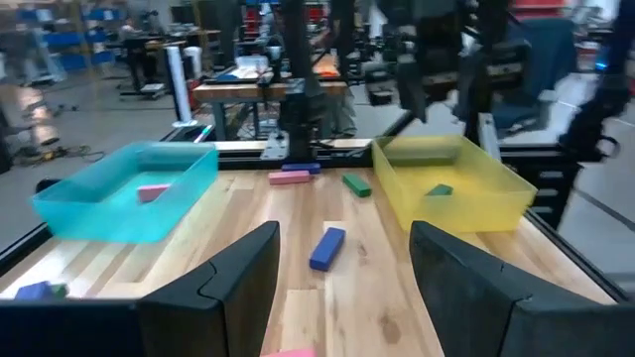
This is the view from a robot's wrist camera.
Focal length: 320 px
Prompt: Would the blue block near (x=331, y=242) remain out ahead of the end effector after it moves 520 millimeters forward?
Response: Nope

